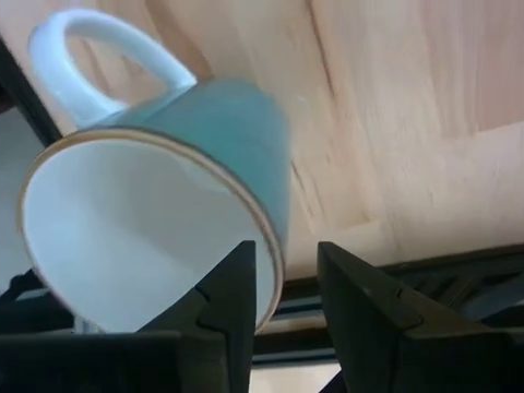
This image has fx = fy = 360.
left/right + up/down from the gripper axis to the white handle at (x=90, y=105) Left by 0.067 metres, up by 0.043 metres.
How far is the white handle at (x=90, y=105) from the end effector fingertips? About 0.083 metres.
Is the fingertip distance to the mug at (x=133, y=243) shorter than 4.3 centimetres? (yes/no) No.
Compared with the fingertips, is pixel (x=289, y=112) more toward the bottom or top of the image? Top.
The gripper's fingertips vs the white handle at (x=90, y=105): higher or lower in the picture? Lower.
